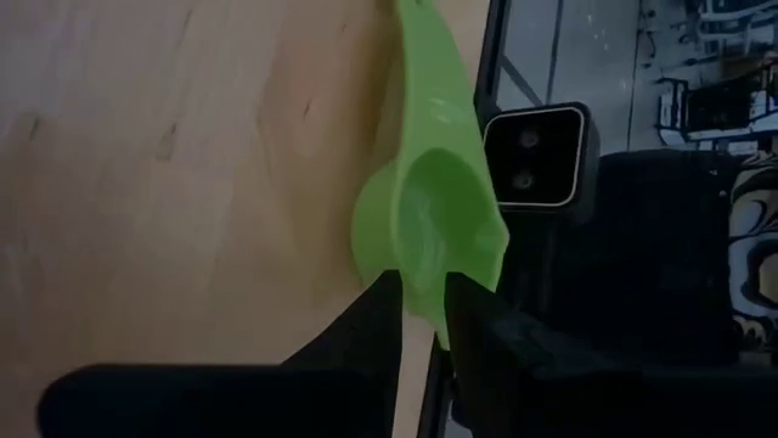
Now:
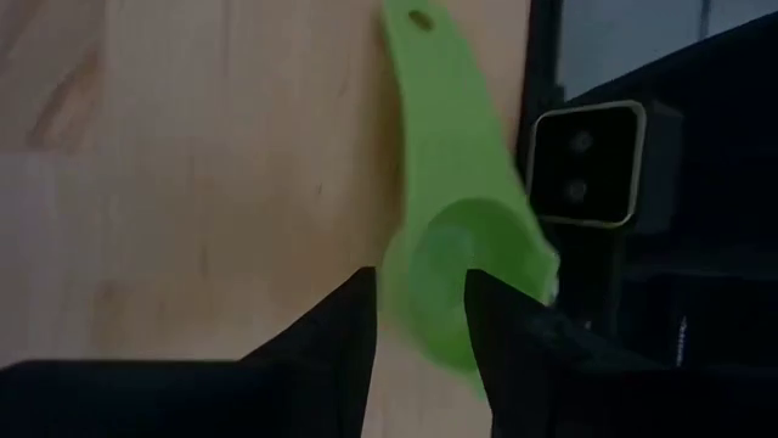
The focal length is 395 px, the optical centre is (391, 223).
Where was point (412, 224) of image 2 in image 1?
[404, 156]
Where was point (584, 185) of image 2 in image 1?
[530, 177]
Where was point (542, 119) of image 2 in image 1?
[497, 119]
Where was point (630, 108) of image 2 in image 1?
[574, 111]
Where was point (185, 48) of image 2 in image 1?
out of view
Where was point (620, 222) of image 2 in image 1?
[561, 202]
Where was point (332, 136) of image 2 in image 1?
[325, 67]
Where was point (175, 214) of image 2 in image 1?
[147, 73]
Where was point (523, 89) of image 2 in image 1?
[475, 99]
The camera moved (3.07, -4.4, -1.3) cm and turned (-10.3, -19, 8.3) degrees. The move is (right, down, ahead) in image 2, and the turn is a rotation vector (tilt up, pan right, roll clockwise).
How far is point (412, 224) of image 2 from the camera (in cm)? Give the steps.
In image 1: (404, 156)
Lens distortion: small
Without the rotation = (404, 156) rotated by (10.3, 19, -8.3) degrees = (529, 60)
Shift in y = 60 - 224 = -164 px
Pixels from centre = 60 - 223 = -163 px
Depth = (focal length · move down - pixels from centre · move ahead) / shift = (395 · (-4.4) - (-163) · (-1.3)) / (-164) = (-1738 - 211.9) / (-164) = -1949.9 / (-164) = 11.9 cm
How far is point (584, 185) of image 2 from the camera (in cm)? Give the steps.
In image 1: (530, 177)
Lens distortion: small
Without the rotation = (530, 177) rotated by (10.3, 19, -8.3) degrees = (699, 48)
Shift in y = 48 - 185 = -137 px
Pixels from centre = 48 - 223 = -175 px
Depth = (focal length · move down - pixels from centre · move ahead) / shift = (395 · (-4.4) - (-175) · (-1.3)) / (-137) = (-1738 - 227.5) / (-137) = -1965.5 / (-137) = 14.3 cm
